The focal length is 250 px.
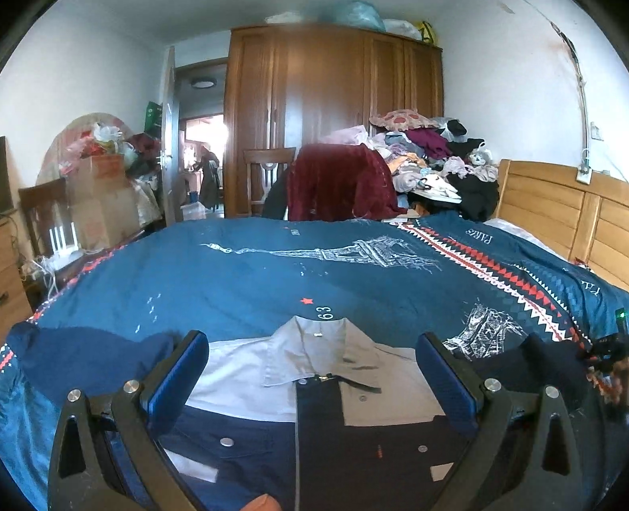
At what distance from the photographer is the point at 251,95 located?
66.25 inches

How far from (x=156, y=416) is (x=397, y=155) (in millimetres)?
1737

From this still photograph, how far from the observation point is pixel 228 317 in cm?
45.5

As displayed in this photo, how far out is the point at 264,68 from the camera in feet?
5.258

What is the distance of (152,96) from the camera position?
1.869 m

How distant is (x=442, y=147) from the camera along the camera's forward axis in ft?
4.678

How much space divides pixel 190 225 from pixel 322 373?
3.103 feet

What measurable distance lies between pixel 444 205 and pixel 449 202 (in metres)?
0.040

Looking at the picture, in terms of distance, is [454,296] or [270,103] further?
[270,103]

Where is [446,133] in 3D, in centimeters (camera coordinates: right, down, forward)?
(100.3, -93.9, 151.7)

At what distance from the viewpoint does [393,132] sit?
1.542m

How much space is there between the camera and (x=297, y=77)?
1.649 m

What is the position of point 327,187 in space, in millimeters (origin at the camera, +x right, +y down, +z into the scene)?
(81, -409, 1452)

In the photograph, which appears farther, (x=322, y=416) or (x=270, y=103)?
(x=270, y=103)

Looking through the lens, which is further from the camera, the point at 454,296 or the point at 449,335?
the point at 454,296

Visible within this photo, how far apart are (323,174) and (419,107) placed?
4.018ft

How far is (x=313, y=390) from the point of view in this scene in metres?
0.311

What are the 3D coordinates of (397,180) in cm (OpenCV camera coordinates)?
(53.4, -48.7, 148.3)

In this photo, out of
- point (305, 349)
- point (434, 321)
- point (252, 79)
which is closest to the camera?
point (305, 349)

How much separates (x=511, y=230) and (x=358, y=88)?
5.246 ft

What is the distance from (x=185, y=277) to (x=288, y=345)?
36.5 centimetres

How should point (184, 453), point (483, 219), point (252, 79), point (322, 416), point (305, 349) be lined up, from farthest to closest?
1. point (252, 79)
2. point (483, 219)
3. point (305, 349)
4. point (322, 416)
5. point (184, 453)

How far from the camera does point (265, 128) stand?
1.795 metres
